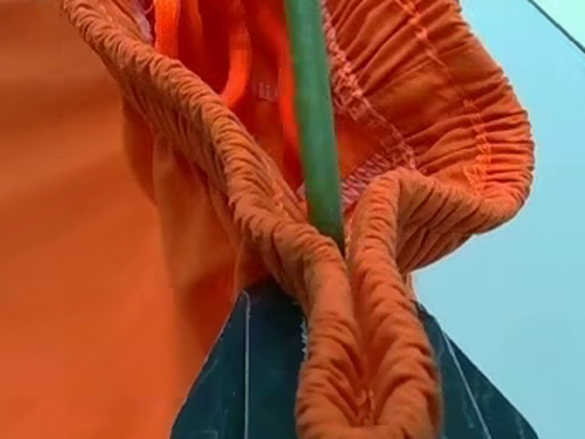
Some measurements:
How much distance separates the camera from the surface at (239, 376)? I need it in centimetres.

The surface at (239, 376) sits about 6.6 centimetres away.

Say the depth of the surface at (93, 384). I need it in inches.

It's 8.0 inches away.

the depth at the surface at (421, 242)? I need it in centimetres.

10.0 centimetres from the camera.

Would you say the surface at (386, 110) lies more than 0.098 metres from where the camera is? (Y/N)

Y

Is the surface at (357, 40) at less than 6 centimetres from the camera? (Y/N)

N

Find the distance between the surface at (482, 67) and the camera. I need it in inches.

Close to 5.1 inches.

